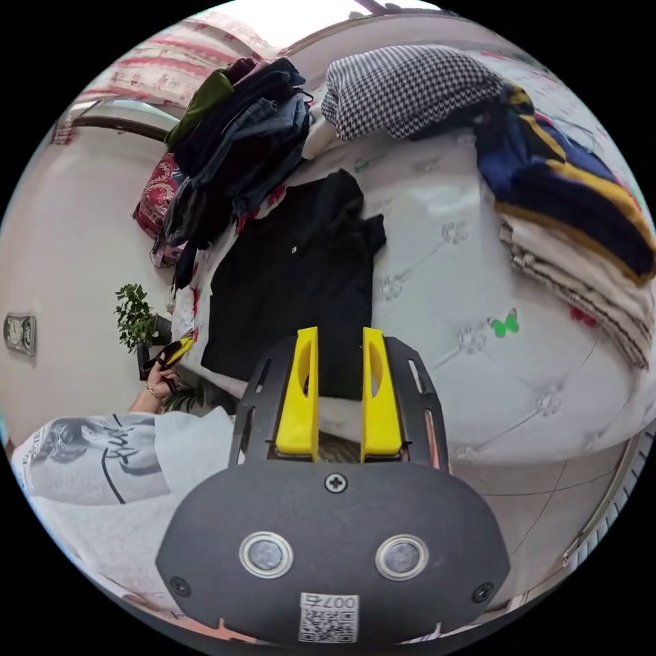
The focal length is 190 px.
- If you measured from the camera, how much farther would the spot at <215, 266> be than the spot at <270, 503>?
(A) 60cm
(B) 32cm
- (A) 60cm
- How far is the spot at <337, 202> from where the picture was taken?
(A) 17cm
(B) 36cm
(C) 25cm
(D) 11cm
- (C) 25cm
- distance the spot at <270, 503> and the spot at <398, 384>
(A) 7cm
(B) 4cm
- (A) 7cm
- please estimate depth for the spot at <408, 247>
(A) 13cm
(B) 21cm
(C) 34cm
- (B) 21cm
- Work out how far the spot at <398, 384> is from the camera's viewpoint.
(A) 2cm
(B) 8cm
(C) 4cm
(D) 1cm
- (B) 8cm
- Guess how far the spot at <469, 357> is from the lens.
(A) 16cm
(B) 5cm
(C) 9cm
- (A) 16cm
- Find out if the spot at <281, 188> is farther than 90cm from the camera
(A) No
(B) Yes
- (A) No
